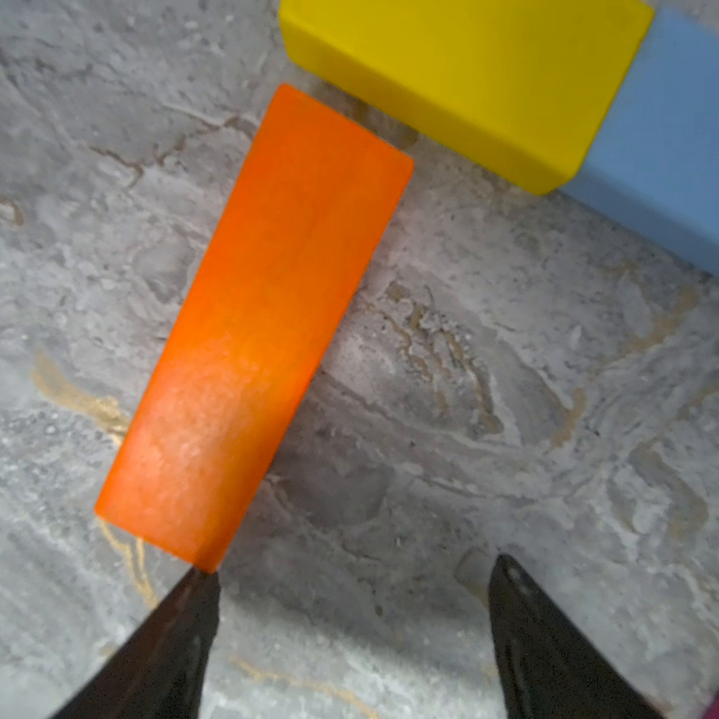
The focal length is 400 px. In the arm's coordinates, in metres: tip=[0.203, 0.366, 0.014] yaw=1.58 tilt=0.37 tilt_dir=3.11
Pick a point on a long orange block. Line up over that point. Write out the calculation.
Long orange block: pixel (254, 323)
Going straight down, the gripper lands at: (362, 569)
Offset right in the picture ≈ -0.020 m
Offset up in the picture ≈ 0.057 m
Picture right, in the arm's axes = (cos(yaw), sin(yaw)) = (cos(1.58), sin(1.58)) = (-0.009, 1.000)
Picture up, in the arm's axes = (-sin(yaw), cos(yaw)) = (-1.000, -0.009)
Move = offset right × picture right + offset up × picture up = -0.020 × (-0.009, 1.000) + 0.057 × (-1.000, -0.009) = (-0.057, -0.021) m
New position = tip + move = (0.203, 0.366) + (-0.057, -0.021) = (0.146, 0.345) m
Length of the move = √((-0.057)² + (-0.021)²) = 0.061 m
Lined up to begin with (within 0.02 m)? 0.061 ≥ 0.02, so no
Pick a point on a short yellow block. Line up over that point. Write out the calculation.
Short yellow block: pixel (460, 80)
Going straight down, the gripper lands at: (362, 569)
Offset right in the picture ≈ 0.017 m
Offset up in the picture ≈ 0.098 m
Picture right, in the arm's axes = (cos(yaw), sin(yaw)) = (cos(1.58), sin(1.58)) = (-0.009, 1.000)
Picture up, in the arm's axes = (-sin(yaw), cos(yaw)) = (-1.000, -0.009)
Move = offset right × picture right + offset up × picture up = 0.017 × (-0.009, 1.000) + 0.098 × (-1.000, -0.009) = (-0.098, 0.016) m
New position = tip + move = (0.203, 0.366) + (-0.098, 0.016) = (0.105, 0.382) m
Length of the move = √((-0.098)² + 0.016²) = 0.099 m
Lined up to begin with (within 0.02 m)? 0.099 ≥ 0.02, so no
